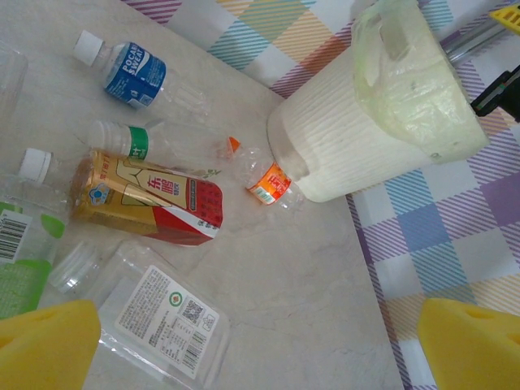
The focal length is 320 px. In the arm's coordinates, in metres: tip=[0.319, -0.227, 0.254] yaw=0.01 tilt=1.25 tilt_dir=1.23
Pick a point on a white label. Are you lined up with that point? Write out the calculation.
White label: at (161, 316)
Going straight down, the gripper lands at: (15, 385)
Error right in the picture ≈ 0.073 m
Error up in the picture ≈ 0.051 m
Picture right, in the arm's axes = (cos(yaw), sin(yaw)) = (cos(0.01), sin(0.01)) = (1.000, 0.010)
Picture up, in the arm's axes = (-sin(yaw), cos(yaw)) = (-0.010, 1.000)
Move = error right × picture right + error up × picture up = 0.073 × (1.000, 0.010) + 0.051 × (-0.010, 1.000) = (0.072, 0.052) m
New position = tip + move = (0.319, -0.227) + (0.072, 0.052) = (0.391, -0.175) m
Length of the move = √(0.072² + 0.052²) = 0.089 m
Lined up (within 0.02 m)? 0.089 ≥ 0.02, so no
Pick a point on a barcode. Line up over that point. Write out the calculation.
Barcode: at (192, 355)
Going straight down, the gripper lands at: (15, 385)
Error right in the picture ≈ 0.107 m
Error up in the picture ≈ 0.026 m
Picture right, in the arm's axes = (cos(yaw), sin(yaw)) = (cos(0.01), sin(0.01)) = (1.000, 0.010)
Picture up, in the arm's axes = (-sin(yaw), cos(yaw)) = (-0.010, 1.000)
Move = error right × picture right + error up × picture up = 0.107 × (1.000, 0.010) + 0.026 × (-0.010, 1.000) = (0.107, 0.027) m
New position = tip + move = (0.319, -0.227) + (0.107, 0.027) = (0.426, -0.200) m
Length of the move = √(0.107² + 0.027²) = 0.110 m
Lined up before the move (within 0.02 m)? 0.110 ≥ 0.02, so no
